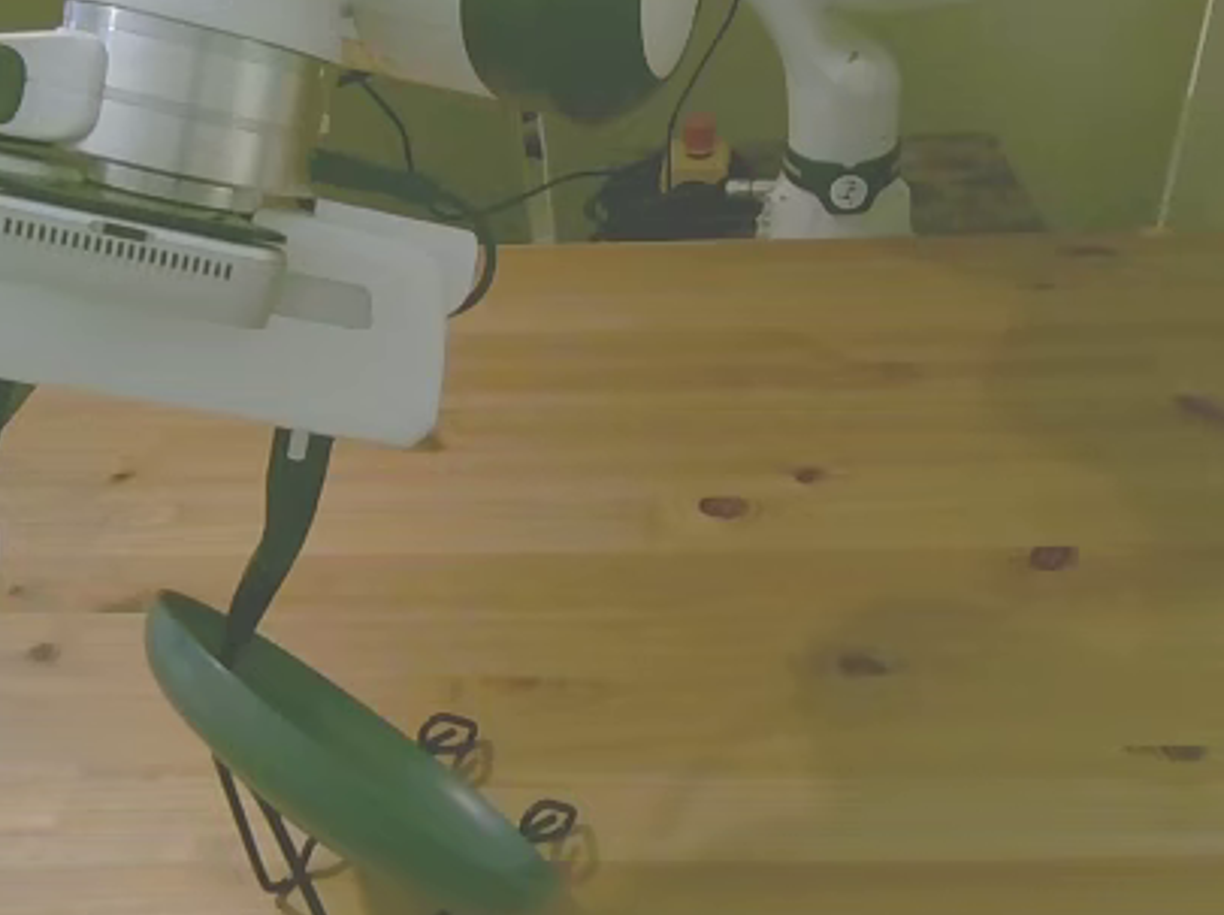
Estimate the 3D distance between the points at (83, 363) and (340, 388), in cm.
8.2
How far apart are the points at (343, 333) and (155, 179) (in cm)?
7.6
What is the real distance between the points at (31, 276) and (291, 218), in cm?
8.3
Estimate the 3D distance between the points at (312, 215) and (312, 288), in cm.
2.5
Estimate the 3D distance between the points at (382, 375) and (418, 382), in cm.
1.2
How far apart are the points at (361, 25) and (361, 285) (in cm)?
10.4
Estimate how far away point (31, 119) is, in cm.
35.5
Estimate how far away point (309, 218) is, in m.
0.391
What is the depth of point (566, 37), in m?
0.399
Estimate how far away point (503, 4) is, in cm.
39.9
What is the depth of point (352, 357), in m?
0.400
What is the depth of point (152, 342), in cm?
38.7
